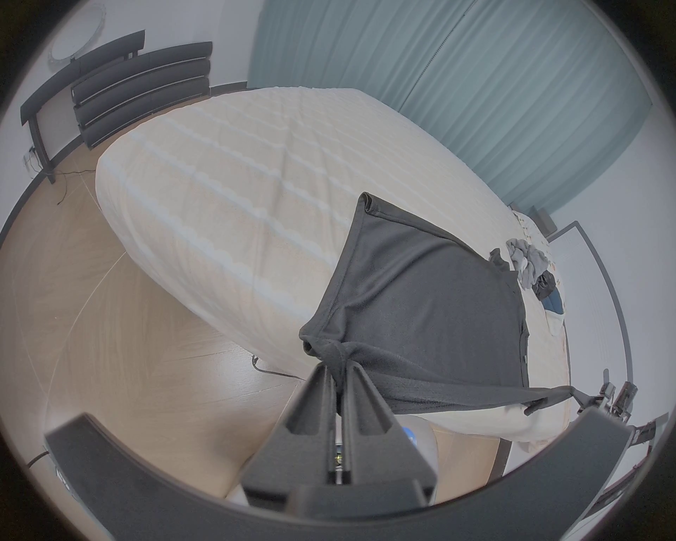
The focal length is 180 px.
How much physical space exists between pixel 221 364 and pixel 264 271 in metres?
0.46

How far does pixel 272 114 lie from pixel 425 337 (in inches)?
22.35

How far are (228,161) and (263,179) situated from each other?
73 mm

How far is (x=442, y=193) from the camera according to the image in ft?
1.61

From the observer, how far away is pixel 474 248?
0.42 meters

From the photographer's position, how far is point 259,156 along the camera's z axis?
268mm

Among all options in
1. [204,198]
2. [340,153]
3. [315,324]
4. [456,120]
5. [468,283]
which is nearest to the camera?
[315,324]

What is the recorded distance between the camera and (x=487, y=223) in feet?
1.89

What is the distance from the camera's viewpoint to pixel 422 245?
0.30m

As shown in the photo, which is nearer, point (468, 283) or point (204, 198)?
point (204, 198)

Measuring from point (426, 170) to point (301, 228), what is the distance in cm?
53.1

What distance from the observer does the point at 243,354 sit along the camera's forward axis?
1.624 feet

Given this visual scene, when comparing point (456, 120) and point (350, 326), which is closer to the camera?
point (350, 326)

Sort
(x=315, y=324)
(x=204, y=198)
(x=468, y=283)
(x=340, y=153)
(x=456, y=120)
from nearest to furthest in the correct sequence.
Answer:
(x=315, y=324) < (x=204, y=198) < (x=468, y=283) < (x=340, y=153) < (x=456, y=120)

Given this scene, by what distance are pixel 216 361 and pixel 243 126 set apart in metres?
0.62

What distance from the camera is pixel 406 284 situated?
0.24 meters

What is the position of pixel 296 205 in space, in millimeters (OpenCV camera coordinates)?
(-59, -95, 253)

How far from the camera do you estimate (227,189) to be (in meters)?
0.22

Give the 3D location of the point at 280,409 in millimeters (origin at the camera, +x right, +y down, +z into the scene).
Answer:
(-176, 429, 468)

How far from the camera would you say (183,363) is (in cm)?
40.5

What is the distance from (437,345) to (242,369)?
21.05 inches

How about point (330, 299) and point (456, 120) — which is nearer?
point (330, 299)

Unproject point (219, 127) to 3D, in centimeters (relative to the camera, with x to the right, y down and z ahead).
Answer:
(-23.9, -29.0, 26.9)
